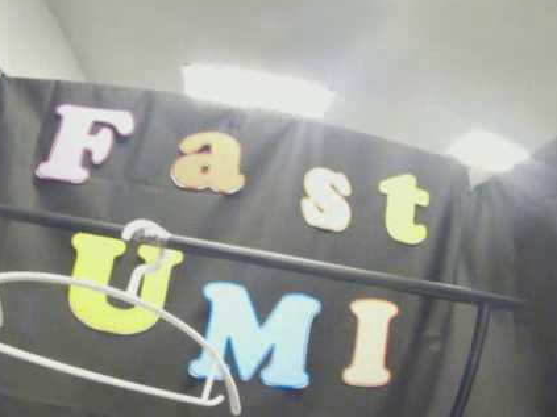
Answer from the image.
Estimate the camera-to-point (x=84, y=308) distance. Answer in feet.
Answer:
It's 3.7 ft away.
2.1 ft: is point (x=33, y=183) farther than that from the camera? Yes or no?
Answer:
Yes
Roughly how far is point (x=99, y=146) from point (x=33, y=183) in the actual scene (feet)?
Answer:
Roughly 0.9 ft.
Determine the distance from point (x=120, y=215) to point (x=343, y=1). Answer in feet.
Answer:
They're about 7.0 ft apart.
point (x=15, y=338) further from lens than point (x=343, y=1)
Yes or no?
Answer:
No
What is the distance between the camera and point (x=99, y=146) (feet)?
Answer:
It's roughly 4.6 ft from the lens.
